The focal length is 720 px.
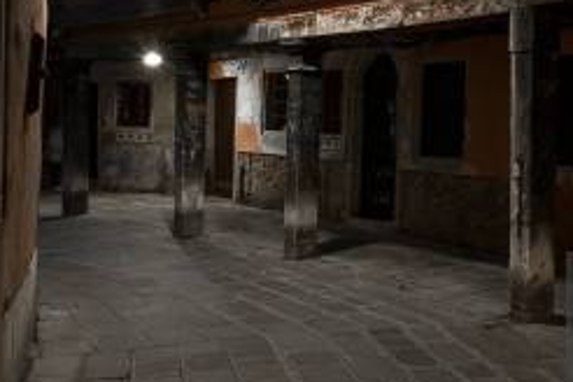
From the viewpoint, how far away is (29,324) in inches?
239

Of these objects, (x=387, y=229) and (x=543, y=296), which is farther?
(x=387, y=229)

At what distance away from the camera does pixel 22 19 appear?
525 centimetres

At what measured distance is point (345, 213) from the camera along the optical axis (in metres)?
13.3

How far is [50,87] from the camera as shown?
671 inches

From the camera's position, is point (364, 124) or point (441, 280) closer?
point (441, 280)

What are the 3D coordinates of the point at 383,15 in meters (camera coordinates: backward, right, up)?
(-8.07, 1.09, 1.99)

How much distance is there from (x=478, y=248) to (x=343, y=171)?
3.63m

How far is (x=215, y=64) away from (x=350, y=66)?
5.10m

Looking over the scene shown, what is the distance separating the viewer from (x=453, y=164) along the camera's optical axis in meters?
10.8

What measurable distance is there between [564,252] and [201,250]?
16.7ft

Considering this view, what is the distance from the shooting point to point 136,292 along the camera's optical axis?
8240 mm

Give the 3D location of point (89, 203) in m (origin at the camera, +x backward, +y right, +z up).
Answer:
(-16.09, -3.90, -0.24)

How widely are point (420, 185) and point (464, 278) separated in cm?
321

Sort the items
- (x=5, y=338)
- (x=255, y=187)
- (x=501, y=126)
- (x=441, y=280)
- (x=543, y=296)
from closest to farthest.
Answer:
(x=5, y=338) < (x=543, y=296) < (x=441, y=280) < (x=501, y=126) < (x=255, y=187)

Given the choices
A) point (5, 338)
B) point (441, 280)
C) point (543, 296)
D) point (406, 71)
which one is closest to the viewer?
point (5, 338)

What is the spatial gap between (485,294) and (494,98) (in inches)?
138

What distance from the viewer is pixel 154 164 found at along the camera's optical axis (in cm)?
1830

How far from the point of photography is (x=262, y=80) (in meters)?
15.4

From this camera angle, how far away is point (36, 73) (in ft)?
19.8

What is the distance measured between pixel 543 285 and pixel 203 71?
274 inches

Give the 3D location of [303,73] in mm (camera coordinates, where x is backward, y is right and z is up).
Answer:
(-9795, 261, 1576)

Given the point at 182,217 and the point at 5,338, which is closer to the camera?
the point at 5,338
